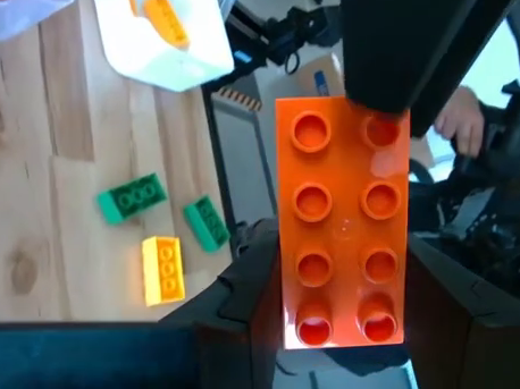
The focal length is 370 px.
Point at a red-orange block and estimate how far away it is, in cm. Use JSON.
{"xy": [342, 146], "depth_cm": 8.7}
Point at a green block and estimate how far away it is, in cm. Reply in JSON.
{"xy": [206, 222], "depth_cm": 44.4}
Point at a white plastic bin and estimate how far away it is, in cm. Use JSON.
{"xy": [145, 59], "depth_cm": 40.4}
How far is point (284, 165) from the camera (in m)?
0.09
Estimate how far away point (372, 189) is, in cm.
8.8
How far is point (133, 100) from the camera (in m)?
0.42
